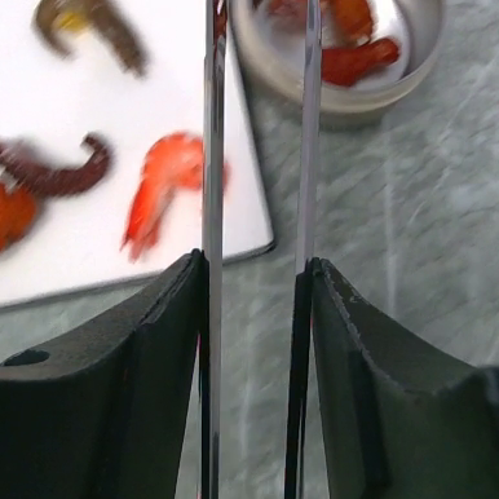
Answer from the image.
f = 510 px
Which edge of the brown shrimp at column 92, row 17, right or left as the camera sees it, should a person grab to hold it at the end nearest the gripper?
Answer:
right
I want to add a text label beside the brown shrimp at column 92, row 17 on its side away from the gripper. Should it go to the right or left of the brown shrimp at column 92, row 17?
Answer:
left
